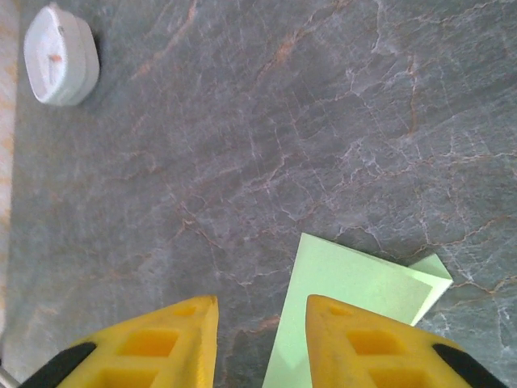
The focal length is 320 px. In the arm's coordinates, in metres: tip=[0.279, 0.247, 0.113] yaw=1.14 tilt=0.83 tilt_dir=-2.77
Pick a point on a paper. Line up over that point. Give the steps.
Paper: pixel (380, 286)
Spot straight below the gripper: (372, 269)
Error right in the picture ≈ 0.004 m
Error up in the picture ≈ -0.008 m
Picture right, in the arm's axes = (cos(yaw), sin(yaw)) = (cos(1.14), sin(1.14)) = (0.418, 0.909)
Picture up, in the arm's axes = (-sin(yaw), cos(yaw)) = (-0.909, 0.418)
Move = error right × picture right + error up × picture up = 0.004 × (0.418, 0.909) + (-0.008) × (-0.909, 0.418) = (0.009, 0.000) m
Target = tip + move = (0.279, 0.247) + (0.009, 0.000) = (0.288, 0.247) m
Distance to move = √(0.009² + 0.000²) = 0.009 m
Lined up already (within 0.02 m)? 0.009 < 0.02, so yes
